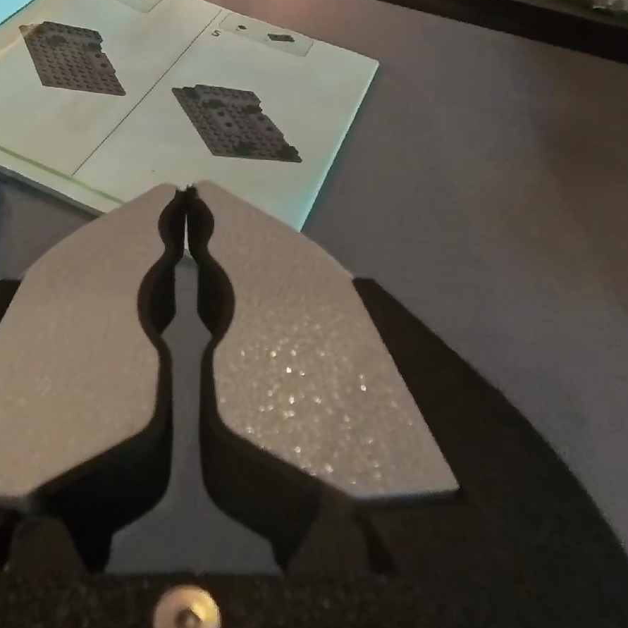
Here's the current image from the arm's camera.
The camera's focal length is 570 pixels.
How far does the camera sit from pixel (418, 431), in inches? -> Depth: 3.1 in.
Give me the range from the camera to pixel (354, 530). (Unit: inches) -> I'd estimate 2.6 in.
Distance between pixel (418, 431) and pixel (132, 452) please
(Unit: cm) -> Roughly 3.5 cm in a straight line.
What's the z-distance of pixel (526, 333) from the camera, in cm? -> 24.9 cm.
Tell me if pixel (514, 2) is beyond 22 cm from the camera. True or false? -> true
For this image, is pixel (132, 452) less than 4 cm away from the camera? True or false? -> false
